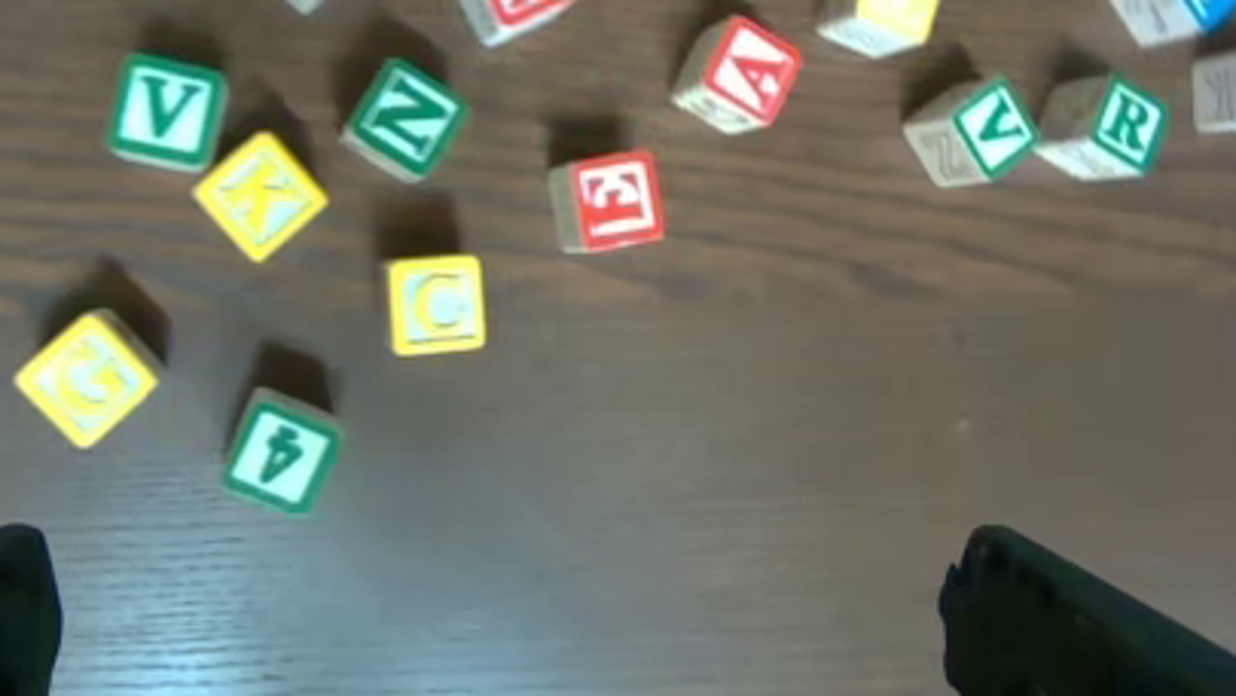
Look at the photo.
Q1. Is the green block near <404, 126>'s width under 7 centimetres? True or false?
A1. True.

